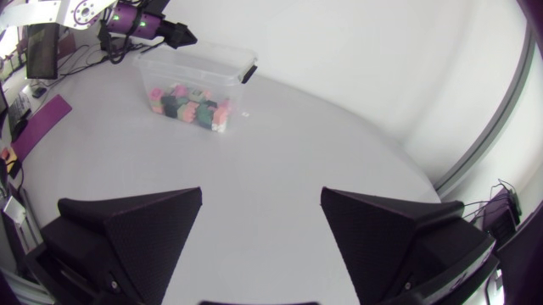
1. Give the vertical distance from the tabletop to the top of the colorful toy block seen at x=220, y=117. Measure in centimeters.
8.0
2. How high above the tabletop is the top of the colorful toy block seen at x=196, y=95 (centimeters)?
11.9
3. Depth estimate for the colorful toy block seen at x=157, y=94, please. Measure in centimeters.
43.1
